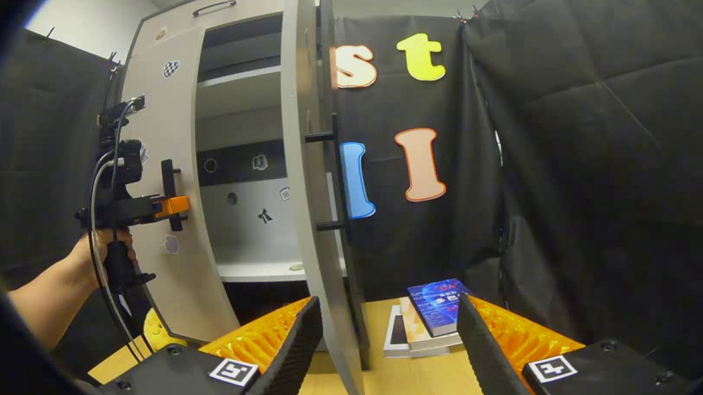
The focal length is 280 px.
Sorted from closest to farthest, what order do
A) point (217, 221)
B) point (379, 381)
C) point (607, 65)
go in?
point (607, 65) → point (379, 381) → point (217, 221)

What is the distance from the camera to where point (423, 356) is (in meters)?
0.302

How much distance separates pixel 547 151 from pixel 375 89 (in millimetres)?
344

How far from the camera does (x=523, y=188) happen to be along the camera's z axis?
41.1 centimetres

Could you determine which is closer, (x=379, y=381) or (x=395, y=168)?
(x=379, y=381)

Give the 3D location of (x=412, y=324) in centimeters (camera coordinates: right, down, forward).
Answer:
(7.5, 19.5, 32.9)

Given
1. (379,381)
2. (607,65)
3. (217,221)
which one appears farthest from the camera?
(217,221)

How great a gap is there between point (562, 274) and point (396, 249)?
0.314 metres

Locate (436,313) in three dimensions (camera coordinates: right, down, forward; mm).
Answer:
(102, 170, 312)

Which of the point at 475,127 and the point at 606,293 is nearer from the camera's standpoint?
the point at 606,293

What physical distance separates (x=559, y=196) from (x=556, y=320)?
246mm

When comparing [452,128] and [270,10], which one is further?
[452,128]

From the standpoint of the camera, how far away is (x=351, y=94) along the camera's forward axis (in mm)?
505

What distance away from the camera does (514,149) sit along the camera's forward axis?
1.343 ft

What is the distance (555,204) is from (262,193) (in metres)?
0.449

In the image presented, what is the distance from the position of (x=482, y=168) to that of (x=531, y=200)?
0.125m

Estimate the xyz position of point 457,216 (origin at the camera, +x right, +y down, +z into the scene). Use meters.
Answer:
(0.207, 0.044, 0.516)

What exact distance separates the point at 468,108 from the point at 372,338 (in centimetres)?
50.7

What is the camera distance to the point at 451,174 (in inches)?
20.10

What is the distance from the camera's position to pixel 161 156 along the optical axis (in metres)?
0.246

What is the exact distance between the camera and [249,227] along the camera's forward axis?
40.8 centimetres

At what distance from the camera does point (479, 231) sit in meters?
0.496

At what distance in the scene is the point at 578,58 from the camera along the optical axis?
21.6 cm
